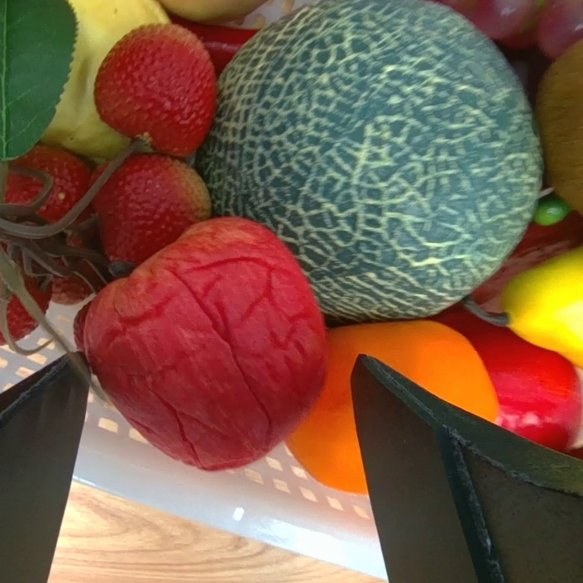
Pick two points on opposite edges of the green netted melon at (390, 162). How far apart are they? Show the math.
Physical size ~ 10.7 cm
Edges: (254, 36), (499, 263)
Size in pixels = sqrt((499 - 254)**2 + (263 - 36)**2) = 334 px
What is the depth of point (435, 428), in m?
0.094
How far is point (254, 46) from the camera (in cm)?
17.3
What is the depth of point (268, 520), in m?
0.166
